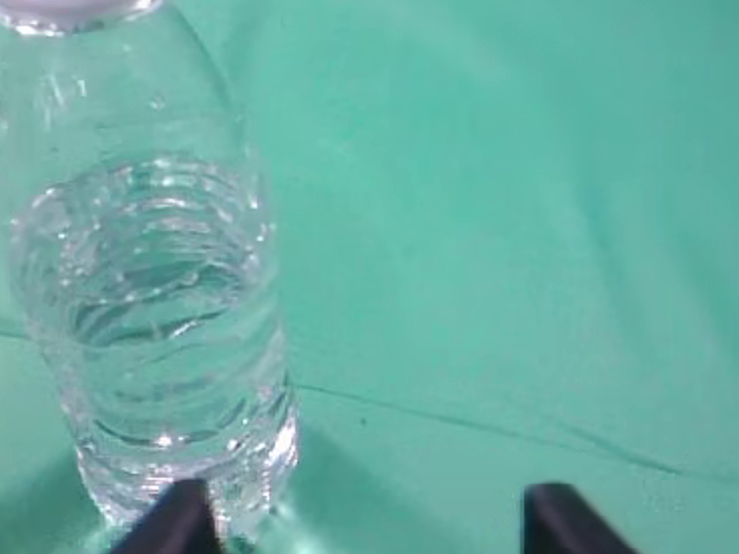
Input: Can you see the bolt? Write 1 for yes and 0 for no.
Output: 0
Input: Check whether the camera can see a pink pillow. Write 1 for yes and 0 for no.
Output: 0
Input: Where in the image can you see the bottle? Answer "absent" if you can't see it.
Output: (127, 209)
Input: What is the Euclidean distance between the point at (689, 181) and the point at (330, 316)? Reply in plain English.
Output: The distance from the point at (689, 181) to the point at (330, 316) is 146 mm.
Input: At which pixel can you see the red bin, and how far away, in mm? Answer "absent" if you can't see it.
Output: absent
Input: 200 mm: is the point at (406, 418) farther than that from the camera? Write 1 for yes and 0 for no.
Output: 1
